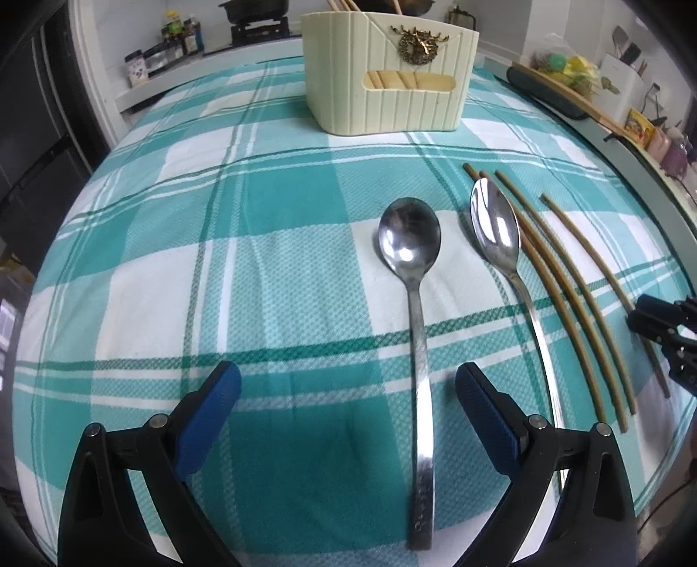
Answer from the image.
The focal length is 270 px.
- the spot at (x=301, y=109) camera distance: 262 mm
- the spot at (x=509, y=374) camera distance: 110 mm
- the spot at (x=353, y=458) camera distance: 95 mm
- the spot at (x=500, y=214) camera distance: 142 mm
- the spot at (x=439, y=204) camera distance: 172 mm
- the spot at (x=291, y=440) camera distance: 99 mm
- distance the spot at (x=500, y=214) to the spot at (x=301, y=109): 252 mm
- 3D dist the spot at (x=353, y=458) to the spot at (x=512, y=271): 136 mm
